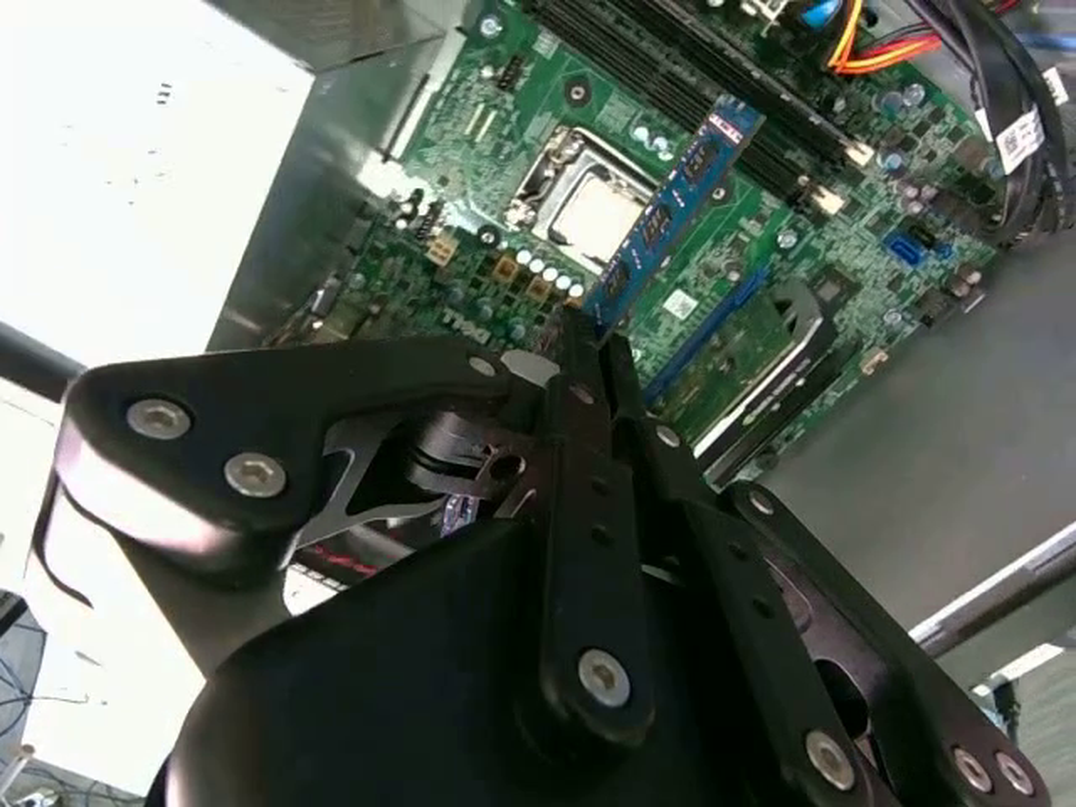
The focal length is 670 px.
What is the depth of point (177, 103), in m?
0.157
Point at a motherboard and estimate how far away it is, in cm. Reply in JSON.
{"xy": [834, 242], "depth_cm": 30.1}
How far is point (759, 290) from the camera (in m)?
0.298
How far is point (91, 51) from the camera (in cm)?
15.2
